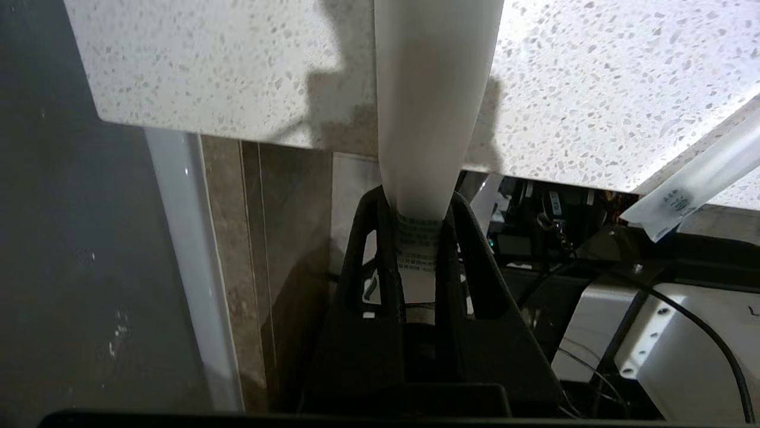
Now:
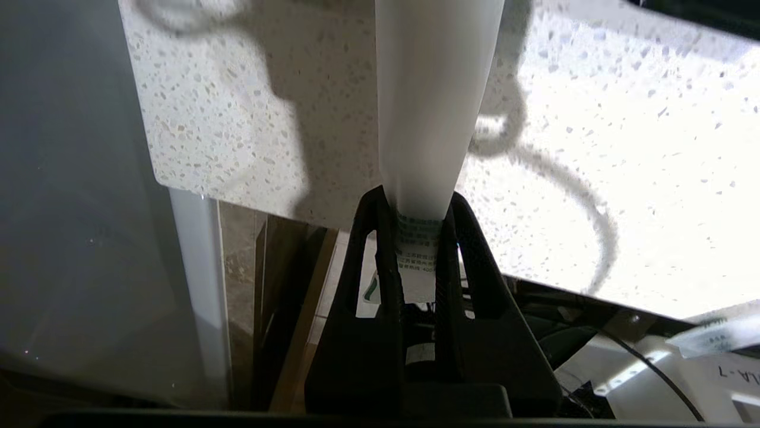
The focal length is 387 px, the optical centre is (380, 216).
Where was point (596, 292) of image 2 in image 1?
[530, 169]
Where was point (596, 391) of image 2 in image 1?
[623, 372]
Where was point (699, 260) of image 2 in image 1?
[615, 98]
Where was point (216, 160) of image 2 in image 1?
[142, 78]
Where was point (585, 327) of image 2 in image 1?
[577, 276]
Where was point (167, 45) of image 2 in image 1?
out of view
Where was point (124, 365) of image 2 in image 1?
out of view
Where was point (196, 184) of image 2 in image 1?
[132, 111]
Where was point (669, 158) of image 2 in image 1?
out of view
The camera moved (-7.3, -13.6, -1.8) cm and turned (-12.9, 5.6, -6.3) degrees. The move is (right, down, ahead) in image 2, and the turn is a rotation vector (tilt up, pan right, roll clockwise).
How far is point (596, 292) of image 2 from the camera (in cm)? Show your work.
Match in image 1: (530, 169)
Lens distortion: small
With the camera's turn undone = (530, 169) rotated by (12.9, -5.6, 6.3) degrees = (503, 95)
Parallax in y = 95 − 292 = -197 px
Pixels from centre = 95 − 216 = -121 px
Depth = (focal length × move down − pixels from centre × move ahead) / parallax = (387 × (-13.6) − (-121) × (-1.8)) / (-197) = (-5263.2 − 217.8) / (-197) = -5481 / (-197) = 27.8 cm
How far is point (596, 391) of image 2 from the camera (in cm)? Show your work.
Match in image 1: (623, 372)
Lens distortion: small
With the camera's turn undone = (623, 372) rotated by (12.9, -5.6, 6.3) degrees = (548, 293)
Parallax in y = 293 − 391 = -98 px
Pixels from centre = 293 − 216 = 77 px
Depth = (focal length × move down − pixels from centre × move ahead) / parallax = (387 × (-13.6) − 77 × (-1.8)) / (-98) = (-5263.2 − (-138.6)) / (-98) = -5124.6 / (-98) = 52.3 cm
